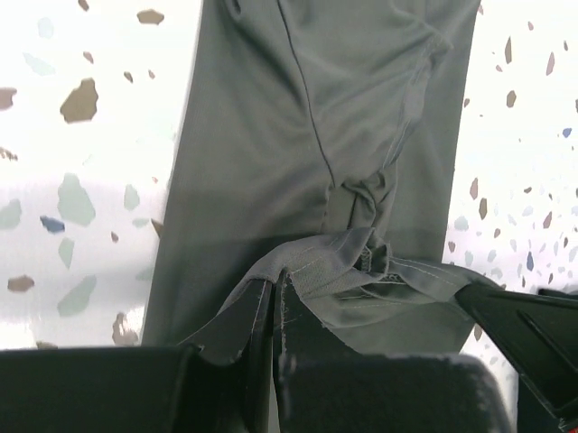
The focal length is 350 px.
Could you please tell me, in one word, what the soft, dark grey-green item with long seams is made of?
Fabric

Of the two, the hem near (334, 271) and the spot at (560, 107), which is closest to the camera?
hem near (334, 271)

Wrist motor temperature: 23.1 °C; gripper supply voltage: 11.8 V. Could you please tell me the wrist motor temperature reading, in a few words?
23.1 °C

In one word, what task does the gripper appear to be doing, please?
Folding

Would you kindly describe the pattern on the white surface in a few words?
Scattered terrazzo-like coloured chips

